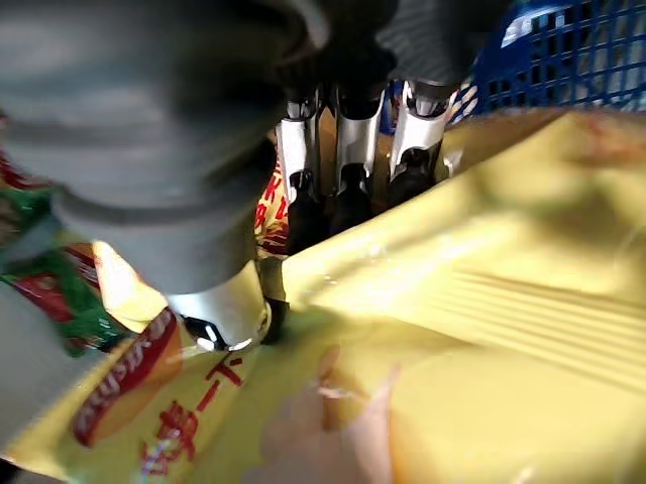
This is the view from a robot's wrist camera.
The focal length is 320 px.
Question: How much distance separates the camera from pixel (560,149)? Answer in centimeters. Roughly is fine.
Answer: 10 centimeters.

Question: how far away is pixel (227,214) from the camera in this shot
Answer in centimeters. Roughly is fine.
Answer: 6 centimeters.

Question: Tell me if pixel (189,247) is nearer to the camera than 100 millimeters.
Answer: Yes.

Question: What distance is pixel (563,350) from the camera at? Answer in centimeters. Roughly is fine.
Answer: 8 centimeters.

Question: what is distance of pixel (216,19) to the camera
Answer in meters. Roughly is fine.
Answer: 0.04 meters.

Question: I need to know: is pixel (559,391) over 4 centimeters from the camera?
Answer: Yes.

